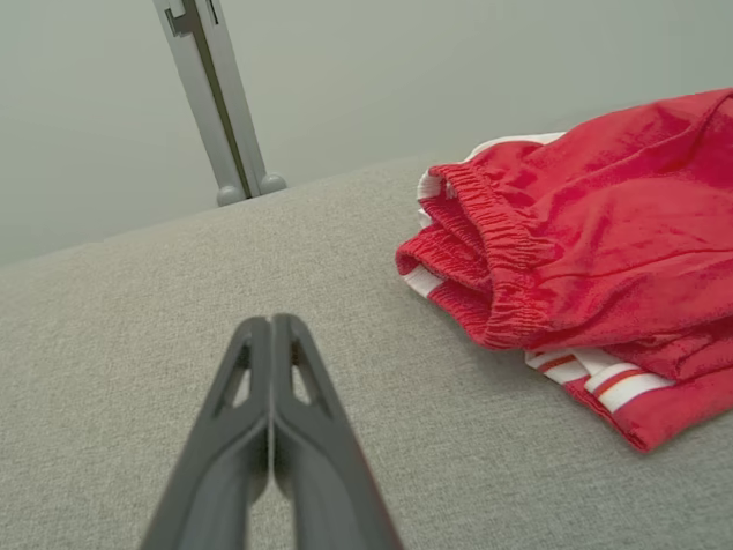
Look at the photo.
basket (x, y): not in frame
